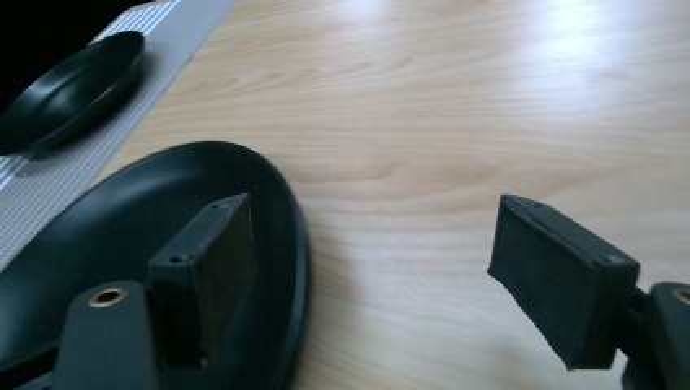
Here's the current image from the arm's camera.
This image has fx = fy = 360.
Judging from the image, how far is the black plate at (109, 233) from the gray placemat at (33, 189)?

20.3 cm

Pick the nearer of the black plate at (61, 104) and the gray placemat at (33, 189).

the gray placemat

